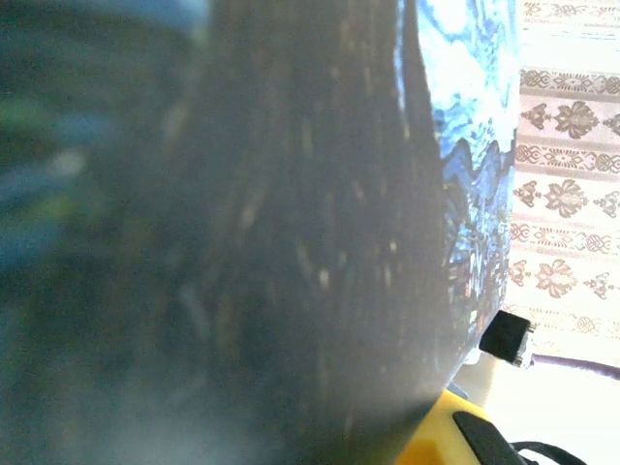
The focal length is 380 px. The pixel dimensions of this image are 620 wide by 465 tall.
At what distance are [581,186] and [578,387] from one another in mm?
342

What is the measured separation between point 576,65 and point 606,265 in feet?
1.162

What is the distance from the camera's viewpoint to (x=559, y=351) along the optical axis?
0.639 meters

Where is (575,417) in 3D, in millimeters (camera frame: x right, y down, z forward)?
(440, 308, 626)

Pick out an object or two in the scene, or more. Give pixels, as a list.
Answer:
- box (291, 243)

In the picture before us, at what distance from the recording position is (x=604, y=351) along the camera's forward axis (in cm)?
63.1

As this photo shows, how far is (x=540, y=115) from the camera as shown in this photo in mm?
670

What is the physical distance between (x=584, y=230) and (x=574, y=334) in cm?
18.1

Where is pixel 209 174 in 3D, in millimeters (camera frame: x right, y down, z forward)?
(-11, -6, 41)

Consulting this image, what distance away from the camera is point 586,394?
2.054 ft

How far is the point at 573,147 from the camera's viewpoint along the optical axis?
659mm

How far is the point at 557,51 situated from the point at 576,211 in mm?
281

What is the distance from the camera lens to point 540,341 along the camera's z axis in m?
0.644

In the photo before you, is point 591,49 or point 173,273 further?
point 591,49

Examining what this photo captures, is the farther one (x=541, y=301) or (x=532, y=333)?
(x=541, y=301)

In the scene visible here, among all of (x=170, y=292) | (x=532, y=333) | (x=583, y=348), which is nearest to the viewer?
(x=170, y=292)

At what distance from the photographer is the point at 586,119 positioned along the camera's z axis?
25.96 inches

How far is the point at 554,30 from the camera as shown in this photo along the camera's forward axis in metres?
0.635
